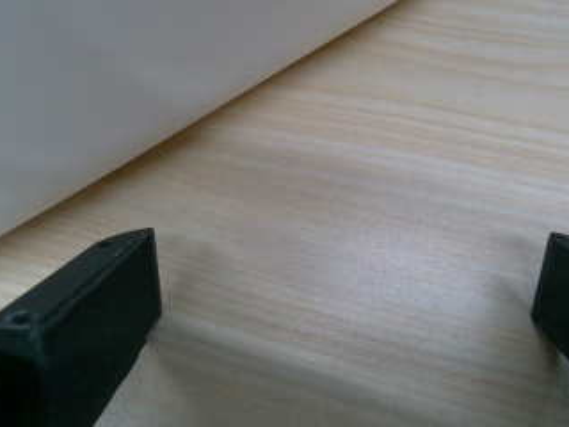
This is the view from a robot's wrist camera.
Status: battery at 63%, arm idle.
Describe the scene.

A pale surface with wood grain fills most of the view, with a soft patch of reflected light on it. Two black gripper fingers show at the lower left and right edges, with nothing between them. A smooth, plain whitish object or panel covers the upper left corner.

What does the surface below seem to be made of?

Light wood, or a wood-look material.

Would you say the spot at pixel 160,168 sits under 8.4 centimetres away from the camera? Return a boolean.

False

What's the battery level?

The battery is at 63%.

distance from camera to the spot at pixel 228,36?

13.3 centimetres

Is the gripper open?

Yes, it's open.

If I'm looking through this camera, how far away is the spot at pixel 463,340?

11.1 centimetres

Tell me how far into the scene the spot @ 109,98 sits, measured from the camera.

12.7 centimetres

